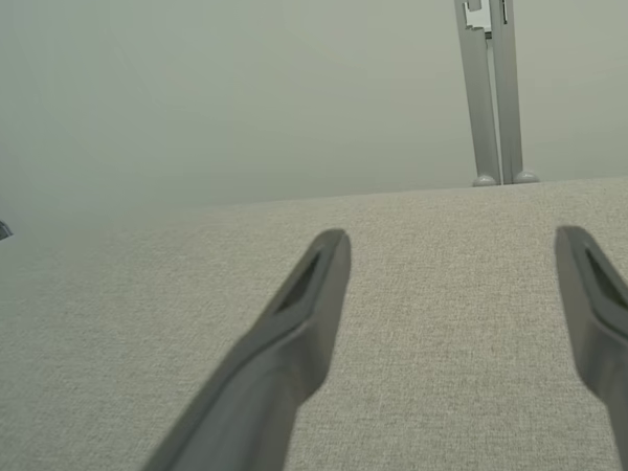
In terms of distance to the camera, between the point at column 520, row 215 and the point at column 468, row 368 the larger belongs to the point at column 520, row 215.
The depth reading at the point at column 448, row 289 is 0.352 m.
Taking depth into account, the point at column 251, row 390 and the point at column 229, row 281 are 0.373 m apart.
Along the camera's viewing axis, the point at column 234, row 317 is 0.397 m out.
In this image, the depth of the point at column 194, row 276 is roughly 0.469 m.
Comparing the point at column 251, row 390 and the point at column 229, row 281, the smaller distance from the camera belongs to the point at column 251, row 390.
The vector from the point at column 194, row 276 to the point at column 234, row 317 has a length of 0.087 m.
